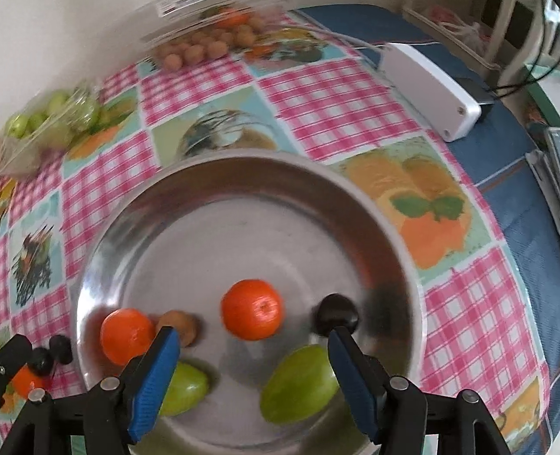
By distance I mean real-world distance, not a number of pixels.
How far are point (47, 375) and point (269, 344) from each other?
0.218m

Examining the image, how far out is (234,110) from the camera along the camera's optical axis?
0.243 meters

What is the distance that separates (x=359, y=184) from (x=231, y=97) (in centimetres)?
15.6

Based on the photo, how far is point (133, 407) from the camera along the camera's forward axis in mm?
55

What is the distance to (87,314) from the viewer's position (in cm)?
15.2

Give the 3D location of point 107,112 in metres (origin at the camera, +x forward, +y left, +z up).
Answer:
(0.278, 0.222, 0.164)

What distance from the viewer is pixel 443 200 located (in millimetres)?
195

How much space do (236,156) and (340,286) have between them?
0.114m

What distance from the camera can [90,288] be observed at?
0.158m

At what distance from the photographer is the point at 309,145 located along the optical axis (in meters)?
0.222

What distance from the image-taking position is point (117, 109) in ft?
0.904

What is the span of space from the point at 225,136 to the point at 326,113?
9.7 cm

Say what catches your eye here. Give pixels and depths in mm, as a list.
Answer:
- bowl [340,189]: 168 mm

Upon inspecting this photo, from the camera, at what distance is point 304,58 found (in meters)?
0.269

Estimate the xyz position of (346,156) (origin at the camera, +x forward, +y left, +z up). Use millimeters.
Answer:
(216, -56, 61)

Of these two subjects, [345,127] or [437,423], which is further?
[345,127]

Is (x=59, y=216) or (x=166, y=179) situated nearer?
(x=166, y=179)

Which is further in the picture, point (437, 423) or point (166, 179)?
point (166, 179)
